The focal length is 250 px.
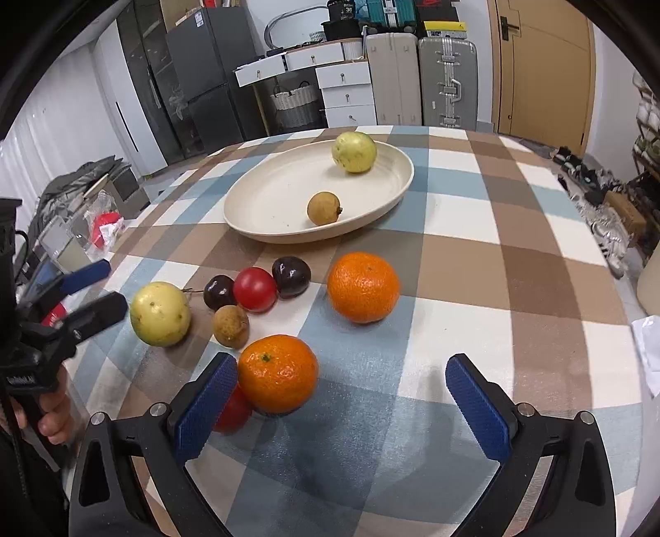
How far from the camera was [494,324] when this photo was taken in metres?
0.15

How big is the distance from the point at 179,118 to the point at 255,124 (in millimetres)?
1017

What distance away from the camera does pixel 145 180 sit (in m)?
2.65

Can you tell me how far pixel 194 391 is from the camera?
0.245 feet

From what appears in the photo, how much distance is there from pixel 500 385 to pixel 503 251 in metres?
0.12

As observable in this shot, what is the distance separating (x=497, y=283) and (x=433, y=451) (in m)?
0.13

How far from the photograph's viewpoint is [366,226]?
0.748 ft

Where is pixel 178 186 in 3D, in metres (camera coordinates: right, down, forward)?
(-0.350, -0.212, 0.429)

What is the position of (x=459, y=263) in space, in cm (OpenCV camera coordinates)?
(9.2, -1.7, 18.4)

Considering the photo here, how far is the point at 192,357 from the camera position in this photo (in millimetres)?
167

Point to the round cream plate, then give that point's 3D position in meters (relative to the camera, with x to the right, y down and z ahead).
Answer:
(255,215), at (-0.096, -0.078, 0.263)

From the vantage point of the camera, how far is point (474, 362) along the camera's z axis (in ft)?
0.44

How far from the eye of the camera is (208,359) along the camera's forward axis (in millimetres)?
164

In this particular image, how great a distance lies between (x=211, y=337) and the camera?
0.18 m

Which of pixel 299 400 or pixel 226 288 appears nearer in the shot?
pixel 299 400

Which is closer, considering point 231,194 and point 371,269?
point 371,269

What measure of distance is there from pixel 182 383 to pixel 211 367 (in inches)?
3.85

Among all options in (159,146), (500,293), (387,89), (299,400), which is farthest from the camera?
(159,146)
